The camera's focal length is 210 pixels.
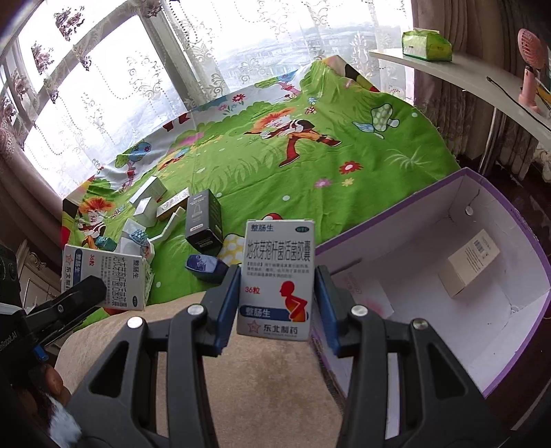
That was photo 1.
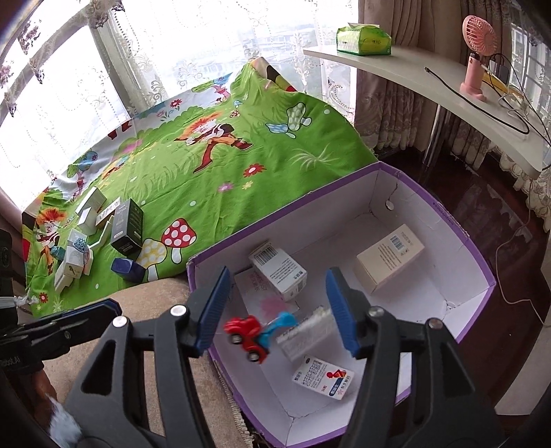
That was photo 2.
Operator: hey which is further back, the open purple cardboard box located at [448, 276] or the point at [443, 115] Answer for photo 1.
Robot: The point at [443, 115].
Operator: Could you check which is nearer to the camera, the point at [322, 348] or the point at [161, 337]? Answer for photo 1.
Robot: The point at [161, 337].
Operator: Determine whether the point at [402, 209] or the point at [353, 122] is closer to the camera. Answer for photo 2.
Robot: The point at [402, 209].
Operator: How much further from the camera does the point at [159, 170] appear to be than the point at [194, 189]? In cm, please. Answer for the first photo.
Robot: Roughly 15 centimeters.
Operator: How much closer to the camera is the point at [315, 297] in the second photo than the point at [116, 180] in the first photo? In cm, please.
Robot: 31 centimeters.
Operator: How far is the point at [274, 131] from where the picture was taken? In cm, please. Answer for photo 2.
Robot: Roughly 36 centimeters.
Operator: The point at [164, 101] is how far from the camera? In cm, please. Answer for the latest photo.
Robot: Roughly 59 centimeters.
